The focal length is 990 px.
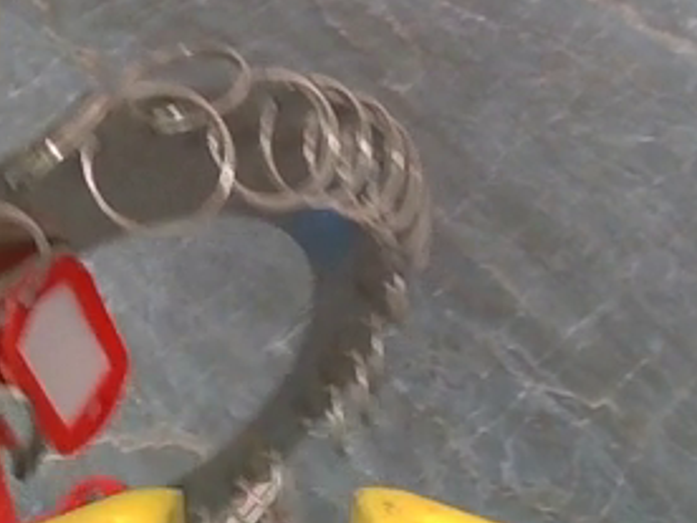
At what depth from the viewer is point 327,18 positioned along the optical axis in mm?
399

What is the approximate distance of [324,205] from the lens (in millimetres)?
176

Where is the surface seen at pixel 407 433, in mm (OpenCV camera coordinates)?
(17, 50, 300)

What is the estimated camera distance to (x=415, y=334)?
31.9 centimetres

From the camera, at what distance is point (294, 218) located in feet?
0.572

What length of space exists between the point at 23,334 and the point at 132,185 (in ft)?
0.095

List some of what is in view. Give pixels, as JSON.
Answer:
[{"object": "keyring", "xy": [321, 236]}]

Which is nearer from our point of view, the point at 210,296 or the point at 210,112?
the point at 210,112

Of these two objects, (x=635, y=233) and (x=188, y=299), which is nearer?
(x=188, y=299)

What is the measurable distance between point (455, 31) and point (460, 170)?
0.072 metres

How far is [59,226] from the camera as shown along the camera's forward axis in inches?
5.73

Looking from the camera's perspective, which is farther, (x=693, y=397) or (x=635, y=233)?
(x=635, y=233)

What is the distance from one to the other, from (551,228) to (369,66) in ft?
0.320

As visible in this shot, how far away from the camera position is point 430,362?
31.3cm

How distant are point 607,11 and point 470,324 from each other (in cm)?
16.3

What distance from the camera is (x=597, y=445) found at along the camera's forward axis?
0.300 metres

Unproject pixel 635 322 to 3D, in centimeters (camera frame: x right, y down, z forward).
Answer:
(9.0, 1.8, 32.4)

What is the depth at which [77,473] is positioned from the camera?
0.944ft
